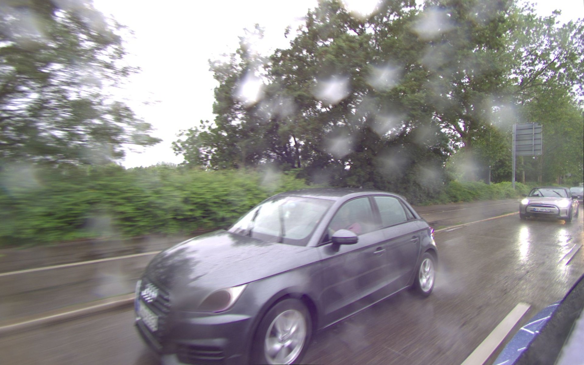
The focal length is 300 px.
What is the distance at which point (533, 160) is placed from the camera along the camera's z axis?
44373 millimetres

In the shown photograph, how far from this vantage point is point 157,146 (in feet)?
28.5

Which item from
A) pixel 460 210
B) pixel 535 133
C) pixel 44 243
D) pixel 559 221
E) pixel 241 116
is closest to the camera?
pixel 44 243

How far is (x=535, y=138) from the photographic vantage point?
3241 centimetres

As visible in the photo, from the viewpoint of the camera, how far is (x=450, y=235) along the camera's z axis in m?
8.49

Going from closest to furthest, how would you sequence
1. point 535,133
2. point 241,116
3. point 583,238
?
1. point 583,238
2. point 241,116
3. point 535,133

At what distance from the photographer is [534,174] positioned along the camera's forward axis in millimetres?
46317

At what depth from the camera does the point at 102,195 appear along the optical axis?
22.8 ft

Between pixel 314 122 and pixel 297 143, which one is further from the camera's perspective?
pixel 297 143

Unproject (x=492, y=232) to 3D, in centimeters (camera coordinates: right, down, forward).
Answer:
(602, 153, 888)

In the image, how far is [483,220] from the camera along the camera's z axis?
12120 millimetres

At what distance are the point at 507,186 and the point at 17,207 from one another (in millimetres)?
38952

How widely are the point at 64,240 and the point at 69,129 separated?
3.64m

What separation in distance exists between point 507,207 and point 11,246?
21624mm

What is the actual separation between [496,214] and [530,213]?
1.22 m

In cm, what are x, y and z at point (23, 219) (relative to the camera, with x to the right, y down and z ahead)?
(-519, 77, 593)

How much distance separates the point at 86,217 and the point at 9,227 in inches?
50.6

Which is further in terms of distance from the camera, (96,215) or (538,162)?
(538,162)

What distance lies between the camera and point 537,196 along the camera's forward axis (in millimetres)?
12998

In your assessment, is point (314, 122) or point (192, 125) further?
point (192, 125)

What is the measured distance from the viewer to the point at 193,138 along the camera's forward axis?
21.1m

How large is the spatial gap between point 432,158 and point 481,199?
8617 mm

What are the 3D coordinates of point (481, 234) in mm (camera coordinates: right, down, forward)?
(5558, 1541, 8689)
